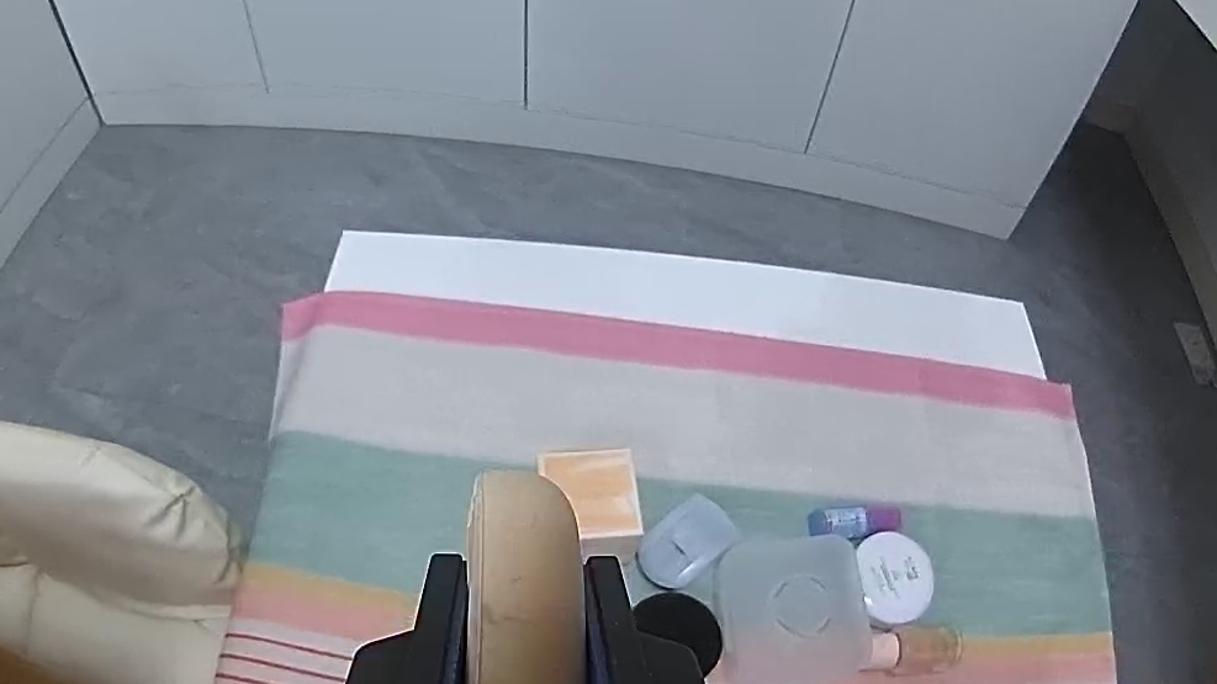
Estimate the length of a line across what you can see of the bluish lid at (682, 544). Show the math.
Actual size ~ 5.7 cm
Edge pixels: (649, 578), (720, 508)
Size in the image = sqrt((720 - 649)**2 + (578 - 508)**2) = 100 px
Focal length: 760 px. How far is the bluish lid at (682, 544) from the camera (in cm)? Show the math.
Depth = focal length * actual size / size in the image = 760 * 5.7 / 100 = 43.3 cm
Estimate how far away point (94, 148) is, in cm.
131.3
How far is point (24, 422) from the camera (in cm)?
98.8
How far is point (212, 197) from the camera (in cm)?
121.7
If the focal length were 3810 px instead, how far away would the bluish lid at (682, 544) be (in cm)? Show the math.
Depth = focal length * actual size / size in the image = 3810 * 5.7 / 100 = 217.2 cm
